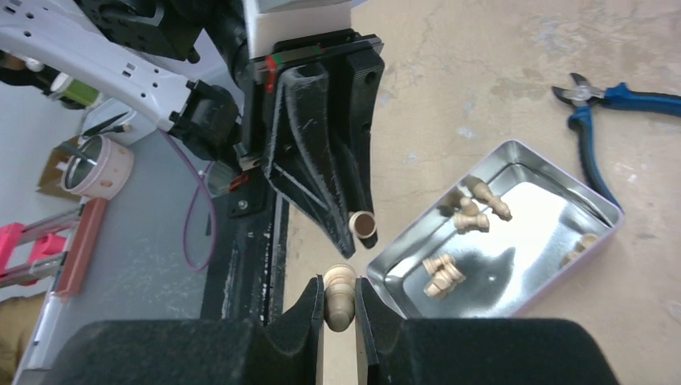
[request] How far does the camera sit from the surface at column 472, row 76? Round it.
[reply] 43 centimetres
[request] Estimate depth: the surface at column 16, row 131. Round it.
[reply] 218 centimetres
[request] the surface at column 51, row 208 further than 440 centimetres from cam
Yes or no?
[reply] no
